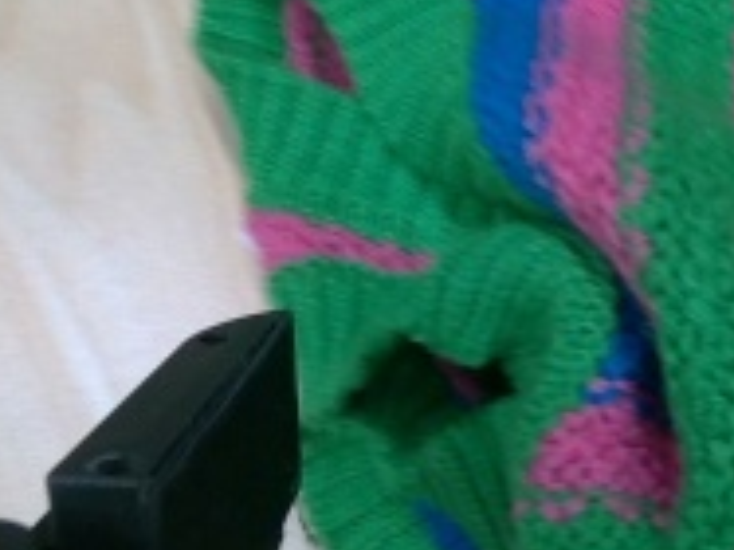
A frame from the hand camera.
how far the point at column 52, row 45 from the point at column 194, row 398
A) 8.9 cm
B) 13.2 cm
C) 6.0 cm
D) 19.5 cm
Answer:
B
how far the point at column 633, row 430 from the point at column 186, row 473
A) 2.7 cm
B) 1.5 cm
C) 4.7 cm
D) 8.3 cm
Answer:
C
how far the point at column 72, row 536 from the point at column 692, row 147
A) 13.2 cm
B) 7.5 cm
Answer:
B
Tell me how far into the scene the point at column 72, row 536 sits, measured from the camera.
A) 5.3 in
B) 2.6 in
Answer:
B
